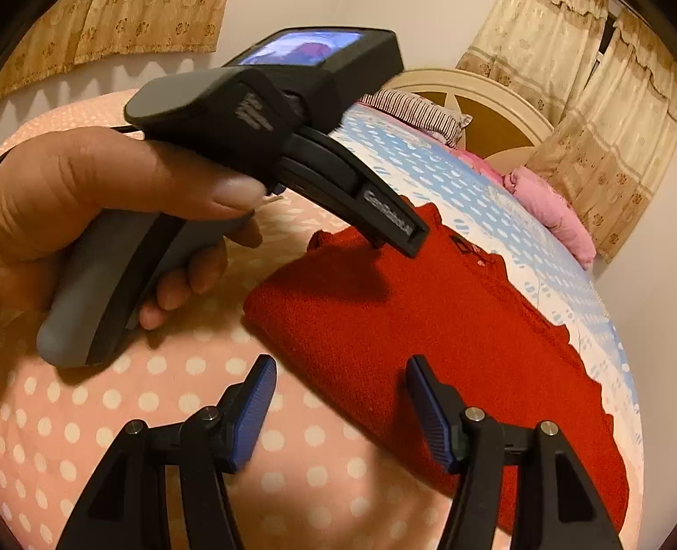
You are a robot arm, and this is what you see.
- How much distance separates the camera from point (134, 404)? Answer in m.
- About 0.081 m.
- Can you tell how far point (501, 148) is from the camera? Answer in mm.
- Around 1300 mm.
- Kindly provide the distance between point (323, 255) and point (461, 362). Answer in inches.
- My estimate is 4.4 in.
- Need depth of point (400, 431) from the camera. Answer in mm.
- Approximately 108 mm.
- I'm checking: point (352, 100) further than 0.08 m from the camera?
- Yes.
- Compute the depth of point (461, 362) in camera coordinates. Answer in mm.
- Estimated at 155 mm.
